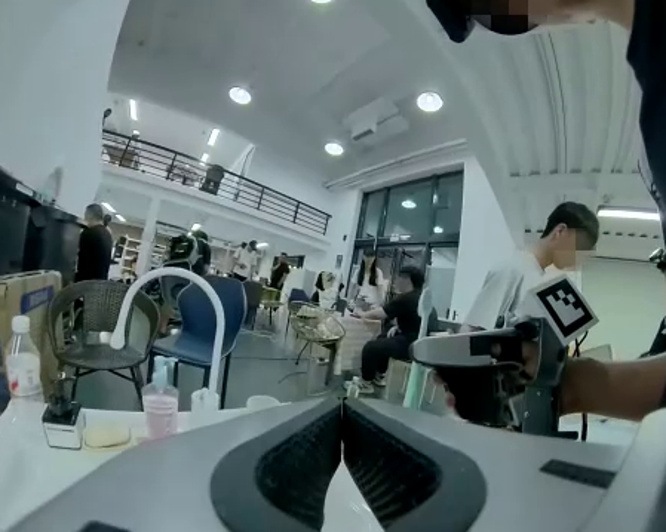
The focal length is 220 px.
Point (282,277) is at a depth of 528 centimetres.
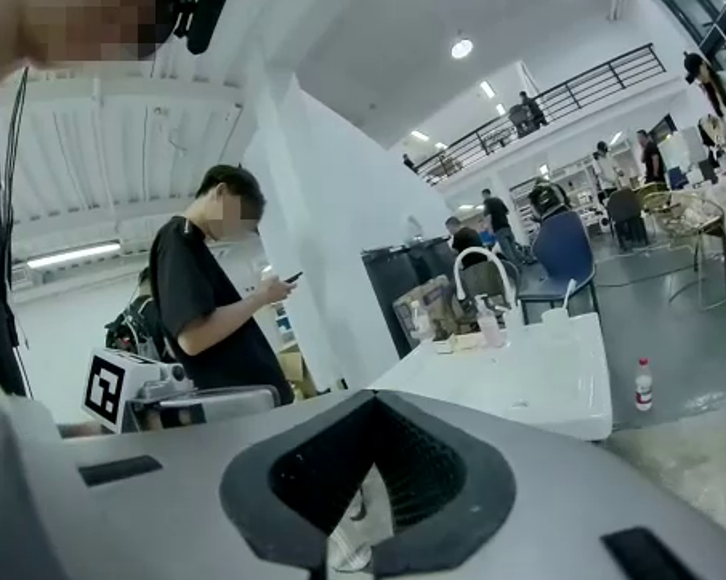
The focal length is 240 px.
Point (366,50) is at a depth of 386 centimetres.
